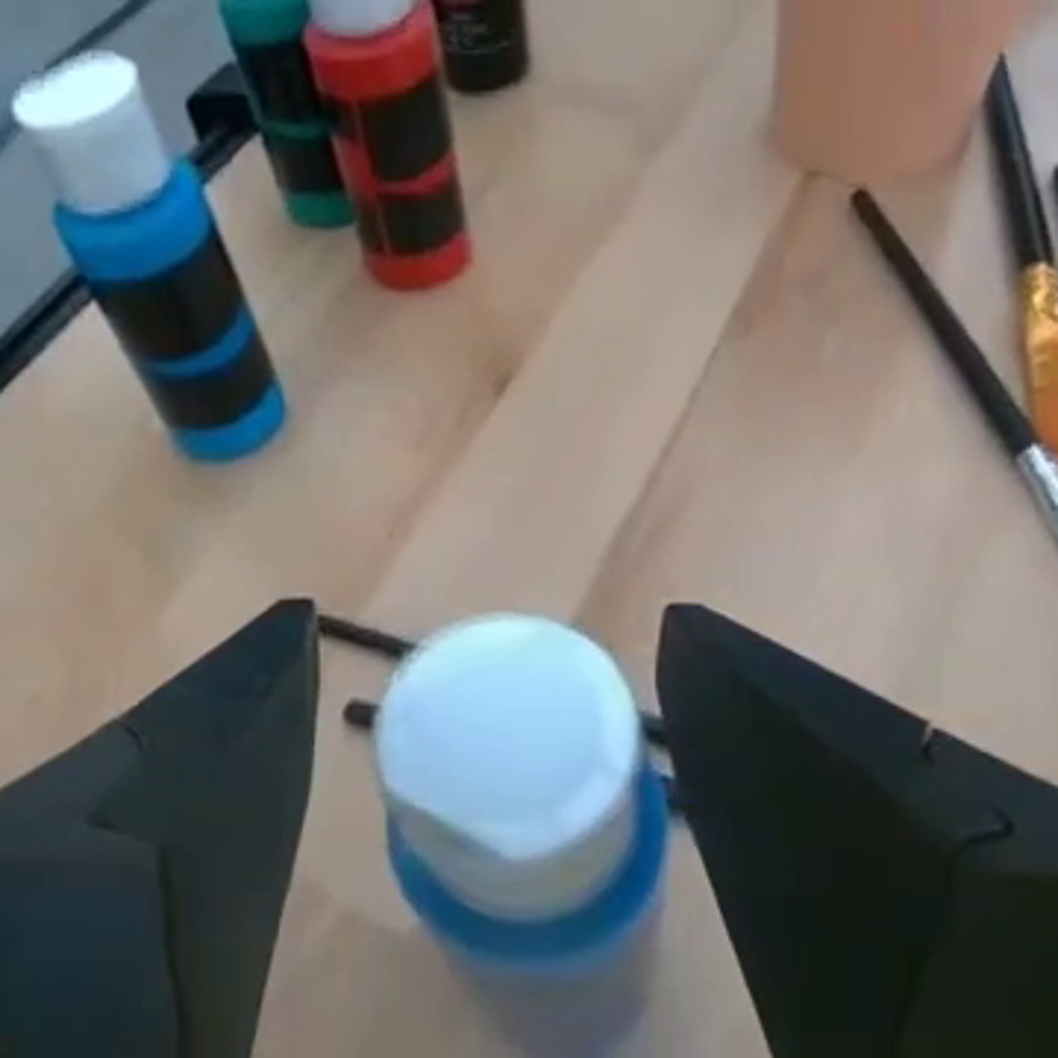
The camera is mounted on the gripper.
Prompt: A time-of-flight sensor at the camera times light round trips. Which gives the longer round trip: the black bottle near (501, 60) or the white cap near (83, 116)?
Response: the black bottle

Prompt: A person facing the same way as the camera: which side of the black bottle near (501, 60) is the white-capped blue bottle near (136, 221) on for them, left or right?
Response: left

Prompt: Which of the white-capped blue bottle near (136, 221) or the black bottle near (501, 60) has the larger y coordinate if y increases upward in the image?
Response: the black bottle

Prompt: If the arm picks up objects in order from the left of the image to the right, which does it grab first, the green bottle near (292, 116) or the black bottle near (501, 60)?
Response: the green bottle

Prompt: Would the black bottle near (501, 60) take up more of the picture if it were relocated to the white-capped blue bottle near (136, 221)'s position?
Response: yes

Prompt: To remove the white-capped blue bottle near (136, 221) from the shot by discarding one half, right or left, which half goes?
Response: left

